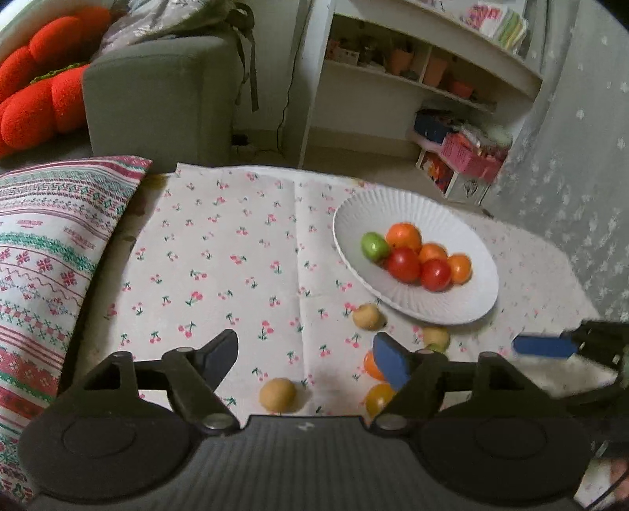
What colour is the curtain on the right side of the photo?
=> The curtain is grey with a lighter pattern on it.
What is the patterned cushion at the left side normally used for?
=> It is normally used for resting or leaning on comfortably.
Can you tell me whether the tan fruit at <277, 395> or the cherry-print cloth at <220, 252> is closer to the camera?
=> tan fruit
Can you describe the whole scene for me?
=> A pale cloth with a small red and green print is spread out in a room, with a white plate of small, colourful tomato-like fruits on it and a few tan and orange ones lying loose nearby. Black gripper parts fill the bottom of the view. Around the cloth are a patterned cushion, a grey-green piece of furniture, a bright orange-red plush item, white shelves and a curtain.
